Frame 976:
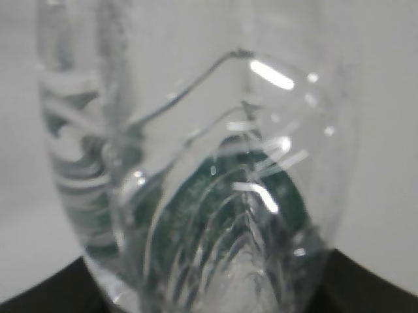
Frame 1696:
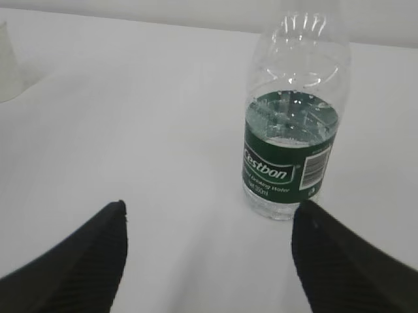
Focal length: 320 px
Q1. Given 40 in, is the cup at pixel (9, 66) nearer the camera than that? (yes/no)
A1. Yes

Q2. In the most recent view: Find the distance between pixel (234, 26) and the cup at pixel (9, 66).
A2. Close to 13.2 in.

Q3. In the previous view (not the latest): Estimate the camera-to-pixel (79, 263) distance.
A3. Looks like 3.1 in.

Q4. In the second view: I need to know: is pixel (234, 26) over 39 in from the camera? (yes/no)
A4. No

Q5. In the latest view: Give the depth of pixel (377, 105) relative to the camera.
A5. Pixel (377, 105) sits about 13.6 in away.

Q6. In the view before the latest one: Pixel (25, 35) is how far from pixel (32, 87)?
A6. Somewhere around 1.3 in.

